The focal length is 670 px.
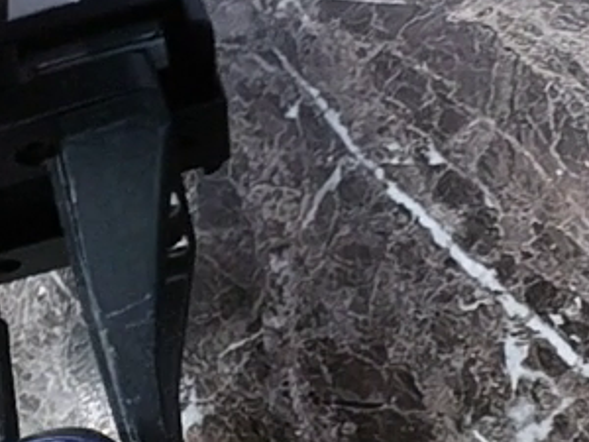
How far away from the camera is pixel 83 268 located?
4.30 inches

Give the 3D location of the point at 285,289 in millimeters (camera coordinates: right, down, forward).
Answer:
(-3, 27, 263)

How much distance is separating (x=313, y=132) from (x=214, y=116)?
16.5 centimetres

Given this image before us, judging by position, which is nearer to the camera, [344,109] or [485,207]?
[485,207]

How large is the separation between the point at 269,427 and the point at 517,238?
12.0 cm

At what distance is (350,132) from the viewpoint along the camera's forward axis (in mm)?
302

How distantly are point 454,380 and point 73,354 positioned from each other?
0.489 ft

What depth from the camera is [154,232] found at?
112 millimetres

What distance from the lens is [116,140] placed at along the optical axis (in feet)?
0.369

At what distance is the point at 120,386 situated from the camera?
0.358 ft

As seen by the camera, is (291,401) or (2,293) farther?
(2,293)

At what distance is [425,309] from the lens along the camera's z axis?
0.250m

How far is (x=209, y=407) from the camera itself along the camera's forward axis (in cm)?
24.1

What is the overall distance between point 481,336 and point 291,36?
0.188m

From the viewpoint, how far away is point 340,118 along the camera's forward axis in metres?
0.307

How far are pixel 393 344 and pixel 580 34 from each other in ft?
0.627

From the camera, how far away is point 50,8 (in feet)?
0.401

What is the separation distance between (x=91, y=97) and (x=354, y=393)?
0.159m

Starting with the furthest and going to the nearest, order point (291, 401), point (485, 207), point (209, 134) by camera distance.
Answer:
point (485, 207) > point (291, 401) > point (209, 134)

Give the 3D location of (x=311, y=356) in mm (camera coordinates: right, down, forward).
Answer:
(6, 50, 247)

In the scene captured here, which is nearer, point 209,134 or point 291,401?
point 209,134

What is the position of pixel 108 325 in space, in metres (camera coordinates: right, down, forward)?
(-0.031, 0.018, 0.109)

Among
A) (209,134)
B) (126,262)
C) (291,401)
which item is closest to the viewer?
(126,262)
